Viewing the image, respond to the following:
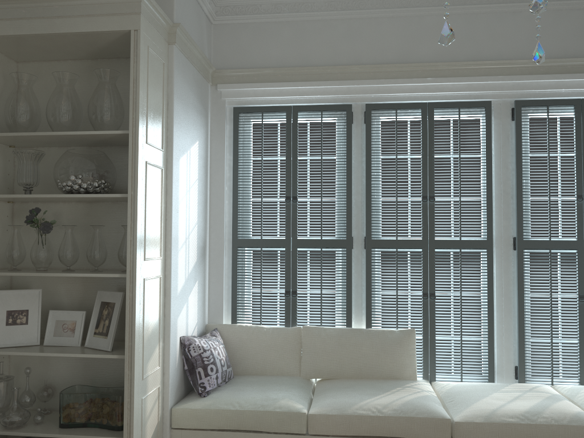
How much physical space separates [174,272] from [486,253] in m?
2.14

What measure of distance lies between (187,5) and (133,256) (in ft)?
5.54

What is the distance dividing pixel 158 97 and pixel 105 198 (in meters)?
0.63

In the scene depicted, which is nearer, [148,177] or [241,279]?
[148,177]

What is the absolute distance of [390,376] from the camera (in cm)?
335

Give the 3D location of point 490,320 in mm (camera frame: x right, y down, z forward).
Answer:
(1351, 692, 3438)

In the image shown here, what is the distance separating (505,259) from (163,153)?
2.38m

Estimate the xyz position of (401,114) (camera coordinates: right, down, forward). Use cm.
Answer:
(79, -75, 363)

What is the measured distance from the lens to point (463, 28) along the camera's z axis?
3.56 meters

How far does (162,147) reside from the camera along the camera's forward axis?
2.86m

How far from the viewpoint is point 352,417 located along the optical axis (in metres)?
2.78

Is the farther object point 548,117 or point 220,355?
point 548,117

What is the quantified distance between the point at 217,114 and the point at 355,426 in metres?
2.32

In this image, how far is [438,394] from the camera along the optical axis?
3203 millimetres

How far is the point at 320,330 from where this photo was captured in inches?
138

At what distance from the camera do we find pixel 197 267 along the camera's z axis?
3.41 metres

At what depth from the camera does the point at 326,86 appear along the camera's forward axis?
3.63m

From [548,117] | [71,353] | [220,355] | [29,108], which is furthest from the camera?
[548,117]

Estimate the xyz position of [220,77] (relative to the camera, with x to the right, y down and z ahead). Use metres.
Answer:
(-0.53, -1.04, 3.73)

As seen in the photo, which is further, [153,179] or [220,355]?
[220,355]

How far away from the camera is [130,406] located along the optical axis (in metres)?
2.49

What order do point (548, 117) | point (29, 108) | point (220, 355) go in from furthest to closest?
point (548, 117), point (220, 355), point (29, 108)

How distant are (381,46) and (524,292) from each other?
198 centimetres
